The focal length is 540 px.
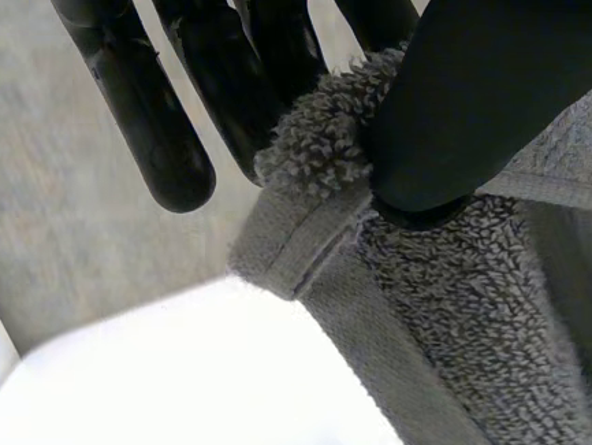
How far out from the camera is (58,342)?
2.177 feet

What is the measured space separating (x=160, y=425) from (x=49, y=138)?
36.8cm

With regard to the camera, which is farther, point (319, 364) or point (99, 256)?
point (99, 256)

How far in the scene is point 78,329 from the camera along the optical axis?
0.683 meters

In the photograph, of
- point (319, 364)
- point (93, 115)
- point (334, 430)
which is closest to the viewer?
point (334, 430)

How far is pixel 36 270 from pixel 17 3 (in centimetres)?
30.2

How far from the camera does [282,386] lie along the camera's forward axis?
0.412 metres

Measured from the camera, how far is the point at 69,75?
1.999 ft

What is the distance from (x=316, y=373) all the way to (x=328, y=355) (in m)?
0.021

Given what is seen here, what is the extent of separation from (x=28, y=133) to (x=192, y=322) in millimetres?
284

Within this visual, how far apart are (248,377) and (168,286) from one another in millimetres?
279

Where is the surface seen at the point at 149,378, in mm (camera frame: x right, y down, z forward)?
(-129, 138, 495)

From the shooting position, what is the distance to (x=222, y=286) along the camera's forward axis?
656mm

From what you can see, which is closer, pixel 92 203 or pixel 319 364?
pixel 319 364

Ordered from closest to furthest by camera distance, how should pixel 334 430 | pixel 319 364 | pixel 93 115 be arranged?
pixel 334 430
pixel 319 364
pixel 93 115

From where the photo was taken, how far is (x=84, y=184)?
64.3cm

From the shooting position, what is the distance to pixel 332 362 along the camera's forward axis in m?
0.419

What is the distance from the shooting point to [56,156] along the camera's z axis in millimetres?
631

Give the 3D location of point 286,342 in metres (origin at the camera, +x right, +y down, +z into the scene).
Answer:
(-0.007, 0.104, 0.472)

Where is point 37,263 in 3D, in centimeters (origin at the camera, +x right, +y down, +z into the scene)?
(-30.5, 4.8, 66.1)

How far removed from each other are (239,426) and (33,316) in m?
0.405

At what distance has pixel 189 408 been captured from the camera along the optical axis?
42.7 cm

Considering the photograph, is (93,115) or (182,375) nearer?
(182,375)
